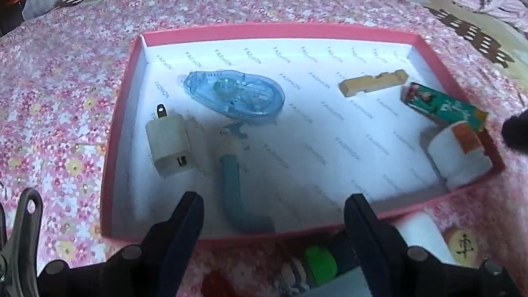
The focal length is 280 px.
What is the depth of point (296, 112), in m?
0.216
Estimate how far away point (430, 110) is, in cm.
21.5
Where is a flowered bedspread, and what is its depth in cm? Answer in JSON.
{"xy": [49, 80], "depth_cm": 21.8}
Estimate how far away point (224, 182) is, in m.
0.161
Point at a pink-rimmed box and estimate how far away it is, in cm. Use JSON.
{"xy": [330, 145], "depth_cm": 20.0}
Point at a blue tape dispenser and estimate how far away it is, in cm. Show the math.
Location: (241, 96)
Endpoints: (183, 85), (283, 105)
Apparent size = √((283 - 183)² + (105 - 85)²) = 102 px
Physical size ≈ 7.8 cm
Distance from the camera = focal length · physical size / apparent size = 280 · 7.8 / 102 = 21.4 cm
